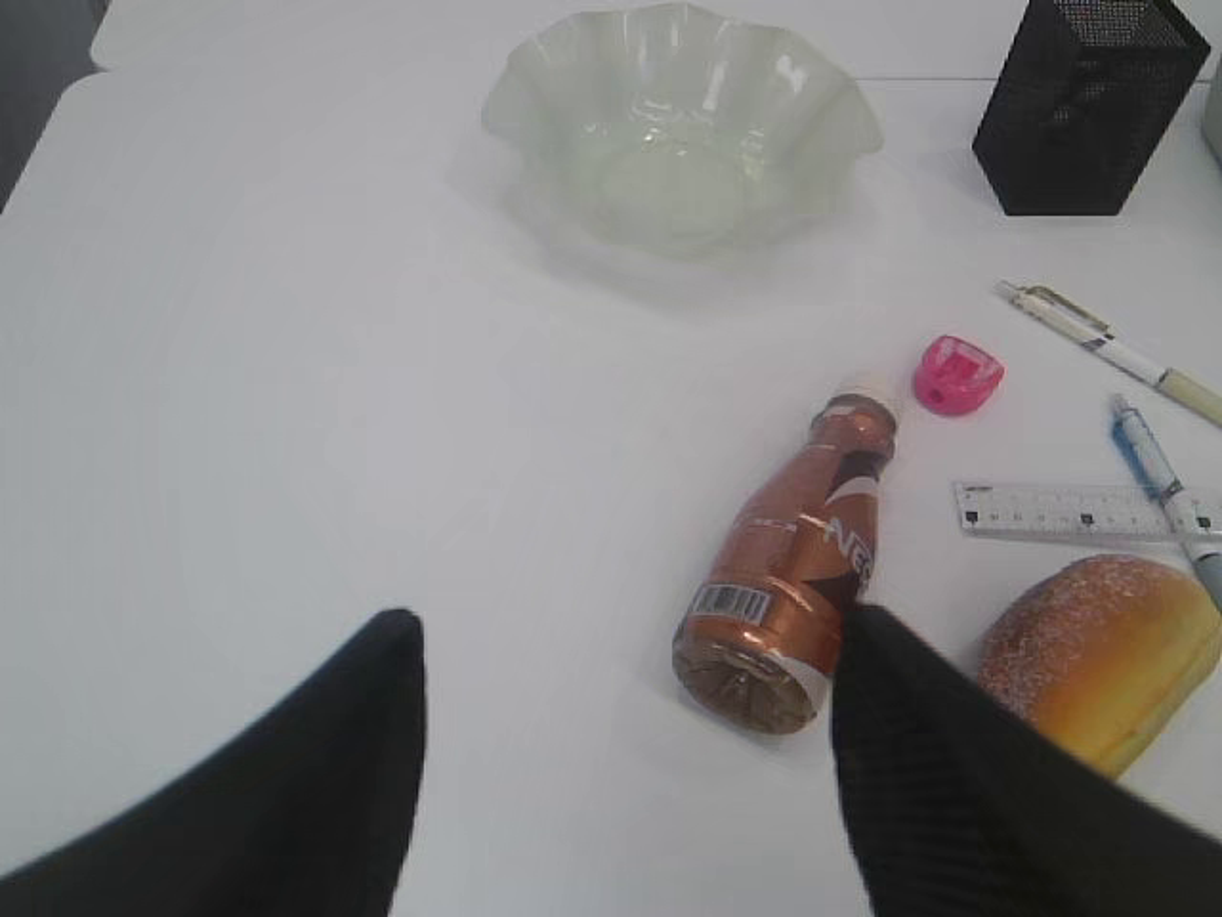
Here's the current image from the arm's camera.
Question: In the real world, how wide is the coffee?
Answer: 5.2 cm

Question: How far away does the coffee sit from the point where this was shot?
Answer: 33.9 cm

